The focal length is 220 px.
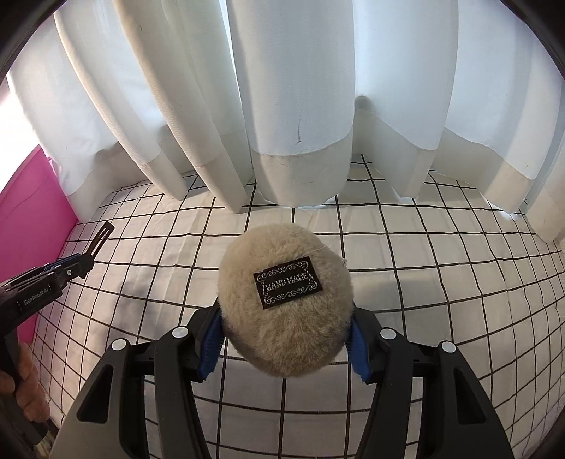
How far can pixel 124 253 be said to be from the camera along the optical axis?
0.728ft

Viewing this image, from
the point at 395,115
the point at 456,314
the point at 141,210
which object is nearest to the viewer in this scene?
the point at 456,314

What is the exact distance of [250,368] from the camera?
0.466 ft

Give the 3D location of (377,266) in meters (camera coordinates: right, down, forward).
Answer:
(0.083, 0.022, 0.179)

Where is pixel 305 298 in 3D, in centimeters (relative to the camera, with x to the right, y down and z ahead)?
(0.8, 2.2, 8.1)

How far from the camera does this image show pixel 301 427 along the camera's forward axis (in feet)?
0.36

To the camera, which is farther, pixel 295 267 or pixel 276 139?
pixel 276 139

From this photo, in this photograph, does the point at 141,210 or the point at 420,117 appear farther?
the point at 141,210

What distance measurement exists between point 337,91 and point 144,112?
245mm

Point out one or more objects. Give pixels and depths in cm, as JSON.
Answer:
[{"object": "round beige fluffy pouch", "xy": [282, 310], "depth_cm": 7.9}]

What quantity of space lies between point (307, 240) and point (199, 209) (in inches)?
7.46

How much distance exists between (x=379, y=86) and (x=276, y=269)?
0.23 m

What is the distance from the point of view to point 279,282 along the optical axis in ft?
0.28

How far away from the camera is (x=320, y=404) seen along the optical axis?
0.397 feet

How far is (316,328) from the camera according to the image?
77mm

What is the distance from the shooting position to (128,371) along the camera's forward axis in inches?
1.96

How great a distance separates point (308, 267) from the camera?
0.281 ft

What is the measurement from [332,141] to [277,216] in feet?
0.31
